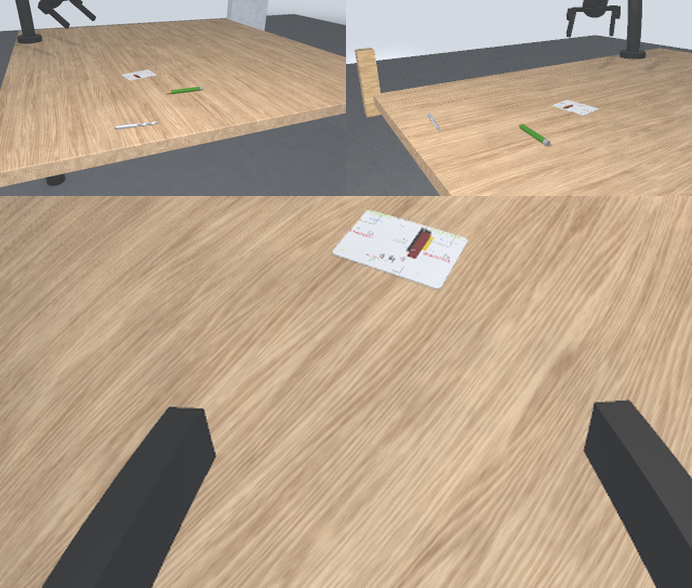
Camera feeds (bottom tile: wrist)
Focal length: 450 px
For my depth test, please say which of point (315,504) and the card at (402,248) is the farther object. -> I think the card at (402,248).
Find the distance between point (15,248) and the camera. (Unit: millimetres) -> The camera is 408 mm from point (15,248).
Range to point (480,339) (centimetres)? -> About 26.6 cm from the camera.
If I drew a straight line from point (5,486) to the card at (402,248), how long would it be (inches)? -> Just about 13.5 in.
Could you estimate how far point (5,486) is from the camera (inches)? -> Maybe 10.5 in.
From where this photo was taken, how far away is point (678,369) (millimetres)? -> About 231 mm.
